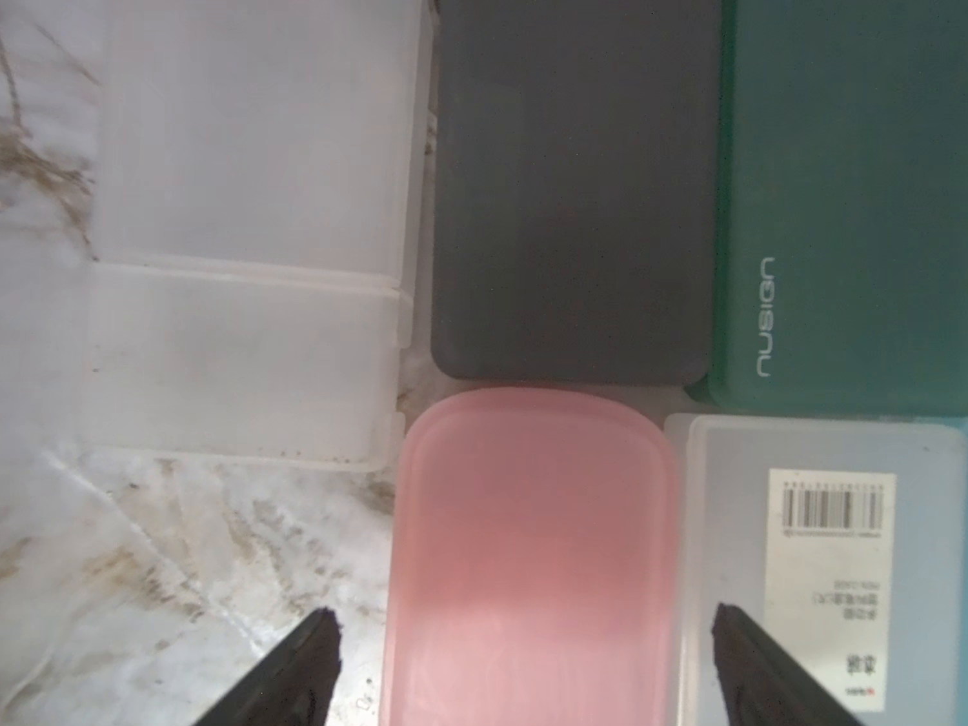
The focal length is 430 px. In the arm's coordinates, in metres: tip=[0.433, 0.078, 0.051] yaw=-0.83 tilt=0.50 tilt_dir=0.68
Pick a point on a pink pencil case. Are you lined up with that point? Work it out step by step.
Pink pencil case: at (533, 537)
Spot straight below the gripper: (527, 599)
Error right in the image ≈ 0.001 m
Error up in the image ≈ 0.016 m
Image right, in the arm's axes = (cos(yaw), sin(yaw)) = (cos(-0.83), sin(-0.83)) = (0.675, -0.738)
Image up, in the arm's axes = (-sin(yaw), cos(yaw)) = (0.738, 0.675)
Move = error right × image right + error up × image up = 0.001 × (0.675, -0.738) + 0.016 × (0.738, 0.675) = (0.012, 0.010) m
Target = tip + move = (0.433, 0.078) + (0.012, 0.010) = (0.445, 0.088) m
Distance to move = √(0.012² + 0.010²) = 0.016 m
Lined up (within 0.02 m)? 0.016 < 0.02, so yes
